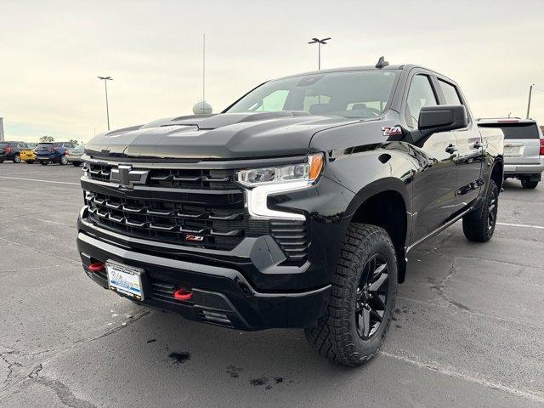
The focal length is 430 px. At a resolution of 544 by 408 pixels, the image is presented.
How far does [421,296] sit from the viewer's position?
3646 mm

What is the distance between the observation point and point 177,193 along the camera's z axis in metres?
2.12

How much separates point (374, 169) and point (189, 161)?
1016 millimetres

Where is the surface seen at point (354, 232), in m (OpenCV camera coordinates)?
(0.44, 0.15, 2.33)

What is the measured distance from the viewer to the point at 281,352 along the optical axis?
2727mm

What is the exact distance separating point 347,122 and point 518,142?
969 centimetres

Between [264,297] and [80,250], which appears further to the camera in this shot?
[80,250]

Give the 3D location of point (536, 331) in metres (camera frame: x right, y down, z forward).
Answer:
(1.82, 0.88, 2.98)

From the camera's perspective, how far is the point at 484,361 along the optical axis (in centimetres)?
259

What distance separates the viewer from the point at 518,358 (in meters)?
2.62

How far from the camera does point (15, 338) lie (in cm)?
297

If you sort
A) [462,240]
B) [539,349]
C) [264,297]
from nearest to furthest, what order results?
[264,297], [539,349], [462,240]

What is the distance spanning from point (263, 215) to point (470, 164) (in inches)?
118

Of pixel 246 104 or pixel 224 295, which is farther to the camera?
pixel 246 104

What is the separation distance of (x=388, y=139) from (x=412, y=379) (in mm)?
1396

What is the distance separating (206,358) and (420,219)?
1768mm

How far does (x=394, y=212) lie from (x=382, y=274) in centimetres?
47

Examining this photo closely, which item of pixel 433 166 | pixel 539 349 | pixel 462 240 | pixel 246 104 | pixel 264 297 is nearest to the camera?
pixel 264 297

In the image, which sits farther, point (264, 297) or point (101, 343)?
point (101, 343)

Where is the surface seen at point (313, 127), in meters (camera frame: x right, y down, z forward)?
(0.21, -0.39, 2.21)

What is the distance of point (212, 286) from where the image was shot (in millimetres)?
2041

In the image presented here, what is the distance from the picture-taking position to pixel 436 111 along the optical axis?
2.85 meters

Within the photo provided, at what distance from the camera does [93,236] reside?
270 centimetres
